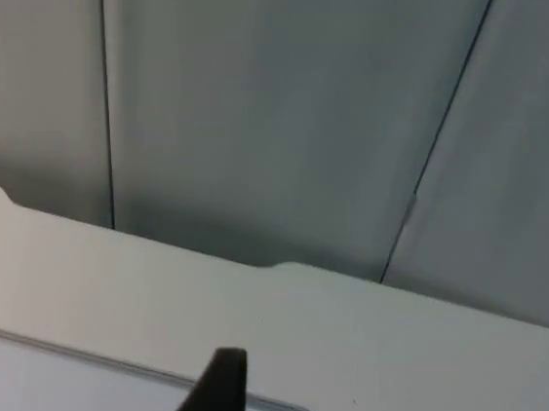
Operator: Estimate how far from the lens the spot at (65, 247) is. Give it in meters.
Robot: Somewhere near 0.766 meters.
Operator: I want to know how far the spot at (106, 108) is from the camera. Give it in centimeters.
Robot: Roughly 75.7 centimeters.
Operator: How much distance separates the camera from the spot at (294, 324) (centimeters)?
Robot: Estimated at 73.2 centimeters.
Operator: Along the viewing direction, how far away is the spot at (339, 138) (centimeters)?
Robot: Estimated at 71.4 centimeters.
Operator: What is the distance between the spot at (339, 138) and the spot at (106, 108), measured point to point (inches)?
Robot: I'd say 11.6 inches.
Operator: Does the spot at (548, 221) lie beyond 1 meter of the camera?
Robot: no
